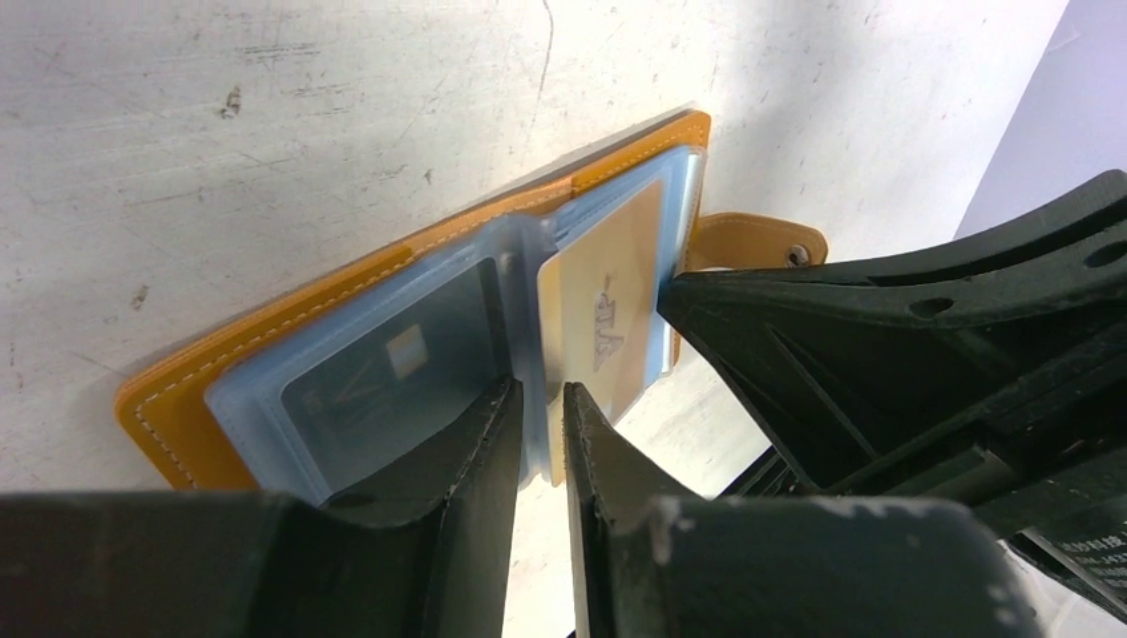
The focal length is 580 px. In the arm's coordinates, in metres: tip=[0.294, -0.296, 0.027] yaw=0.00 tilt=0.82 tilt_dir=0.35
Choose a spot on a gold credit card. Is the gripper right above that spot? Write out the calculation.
Gold credit card: at (597, 279)
Going straight down, the gripper lands at: (529, 383)
Error right in the picture ≈ 0.027 m
Error up in the picture ≈ 0.019 m
Picture right, in the arm's axes = (cos(yaw), sin(yaw)) = (cos(0.00), sin(0.00)) = (1.000, 0.000)
Picture up, in the arm's axes = (-sin(yaw), cos(yaw)) = (0.000, 1.000)
Move = error right * picture right + error up * picture up = 0.027 * (1.000, 0.000) + 0.019 * (0.000, 1.000) = (0.027, 0.019) m
New position = tip + move = (0.294, -0.296) + (0.027, 0.019) = (0.321, -0.277) m
Length of the move = sqrt(0.027^2 + 0.019^2) = 0.033 m
Lined up (within 0.02 m)? 0.033 >= 0.02, so no
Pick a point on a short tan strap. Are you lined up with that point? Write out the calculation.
Short tan strap: at (740, 239)
Going straight down, the gripper lands at: (529, 383)
Error right in the picture ≈ 0.097 m
Error up in the picture ≈ 0.007 m
Picture right, in the arm's axes = (cos(yaw), sin(yaw)) = (cos(0.00), sin(0.00)) = (1.000, 0.000)
Picture up, in the arm's axes = (-sin(yaw), cos(yaw)) = (0.000, 1.000)
Move = error right * picture right + error up * picture up = 0.097 * (1.000, 0.000) + 0.007 * (0.000, 1.000) = (0.097, 0.007) m
New position = tip + move = (0.294, -0.296) + (0.097, 0.007) = (0.391, -0.289) m
Length of the move = sqrt(0.097^2 + 0.007^2) = 0.097 m
Lined up (within 0.02 m)? 0.097 >= 0.02, so no
